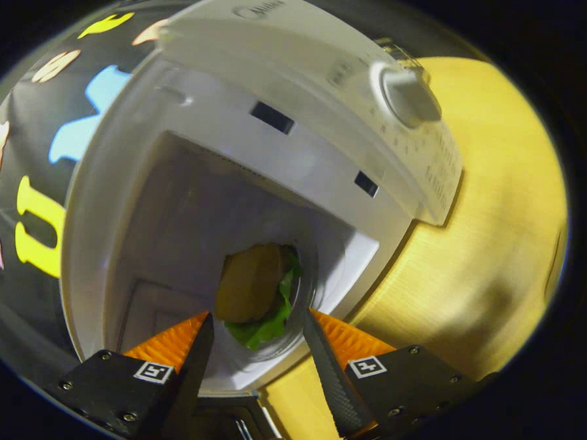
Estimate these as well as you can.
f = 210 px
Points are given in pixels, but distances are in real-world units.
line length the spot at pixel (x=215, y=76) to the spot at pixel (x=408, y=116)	0.10 m.
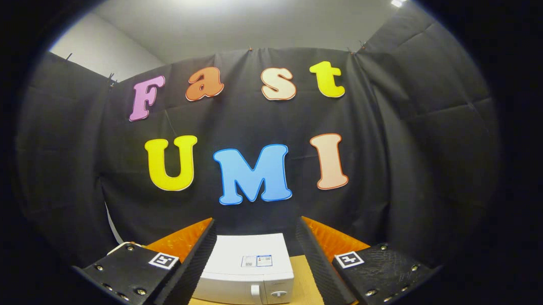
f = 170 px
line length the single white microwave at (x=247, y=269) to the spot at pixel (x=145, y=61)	2.77 m.
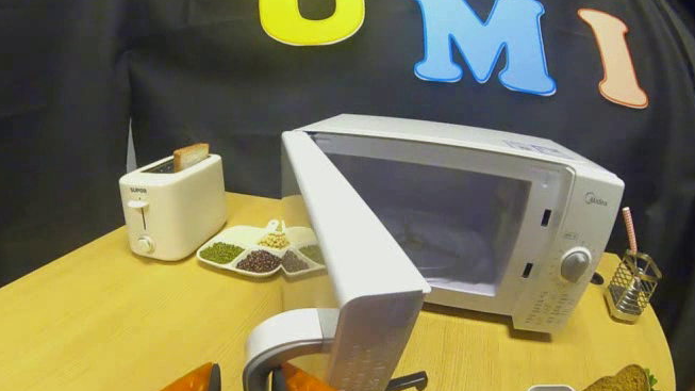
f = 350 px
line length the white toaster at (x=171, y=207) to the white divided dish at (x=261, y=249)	0.18 m.
